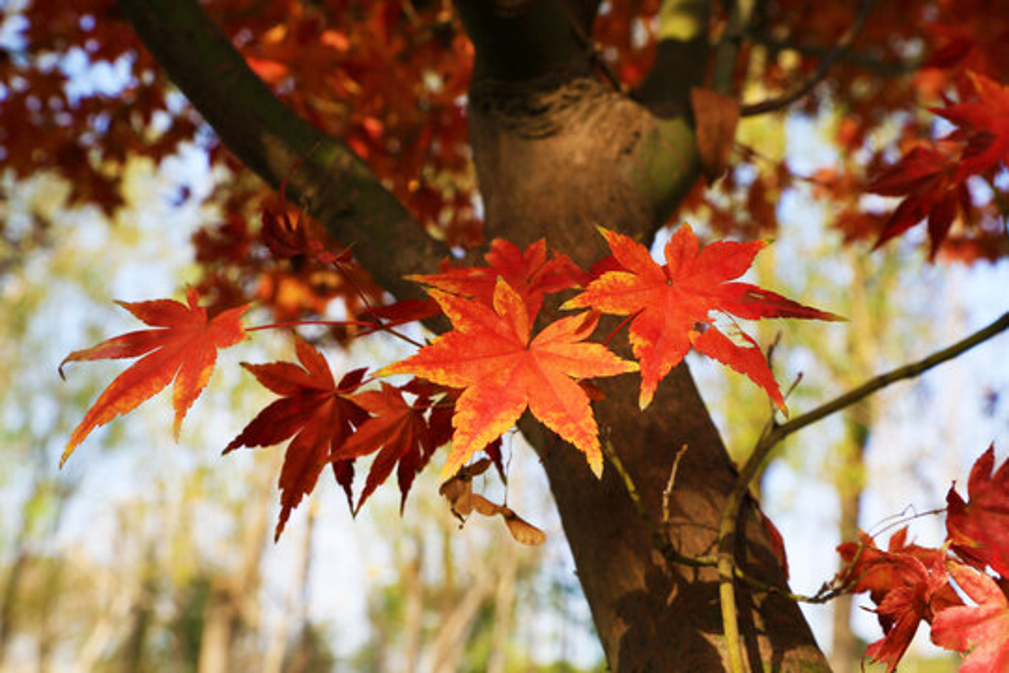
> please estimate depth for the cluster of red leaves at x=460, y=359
31.1 cm.
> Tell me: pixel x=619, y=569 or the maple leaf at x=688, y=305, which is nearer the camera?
The maple leaf at x=688, y=305.
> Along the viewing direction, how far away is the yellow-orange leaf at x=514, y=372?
31.3 cm.
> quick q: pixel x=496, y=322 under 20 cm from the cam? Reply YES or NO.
NO.
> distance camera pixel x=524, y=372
31.3 cm.
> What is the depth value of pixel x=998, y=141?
40.3 cm.
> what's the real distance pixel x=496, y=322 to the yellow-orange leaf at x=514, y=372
1.7 cm.
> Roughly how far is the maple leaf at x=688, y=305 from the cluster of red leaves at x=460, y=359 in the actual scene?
6.9 cm.
